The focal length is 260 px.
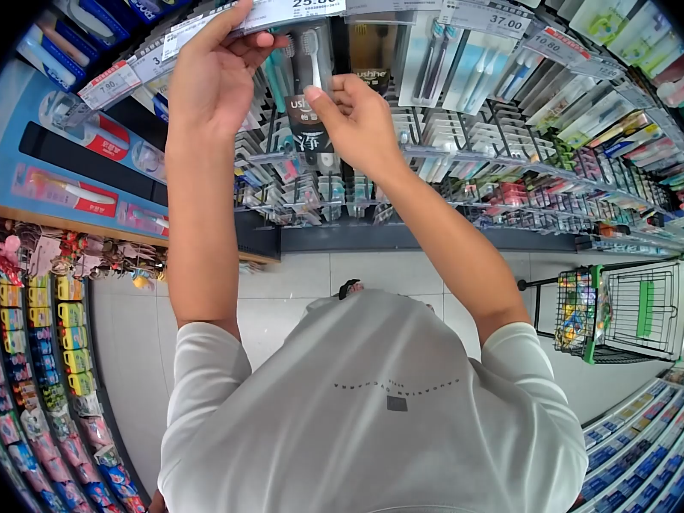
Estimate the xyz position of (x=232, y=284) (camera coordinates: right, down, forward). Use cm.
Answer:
(-12.2, 3.0, 27.3)

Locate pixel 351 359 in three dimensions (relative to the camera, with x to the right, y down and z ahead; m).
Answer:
(0.010, 0.108, 0.261)

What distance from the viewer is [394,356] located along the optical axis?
0.267m

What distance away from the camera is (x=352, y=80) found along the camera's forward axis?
227 mm

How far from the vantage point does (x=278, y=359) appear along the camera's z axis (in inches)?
9.97

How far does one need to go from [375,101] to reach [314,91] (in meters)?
0.064

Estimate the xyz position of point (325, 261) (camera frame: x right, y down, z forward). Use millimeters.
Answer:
(-89, 26, 1401)

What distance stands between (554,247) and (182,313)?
5.864 feet

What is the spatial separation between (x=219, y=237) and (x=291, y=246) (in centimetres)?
115.7

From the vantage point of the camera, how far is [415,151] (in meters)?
0.397

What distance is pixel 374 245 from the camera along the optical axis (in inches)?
54.37

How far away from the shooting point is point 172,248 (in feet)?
0.705

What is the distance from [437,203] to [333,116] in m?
0.137

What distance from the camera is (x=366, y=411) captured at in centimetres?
18.6

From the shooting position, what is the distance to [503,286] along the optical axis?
0.863 feet

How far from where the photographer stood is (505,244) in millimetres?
1253
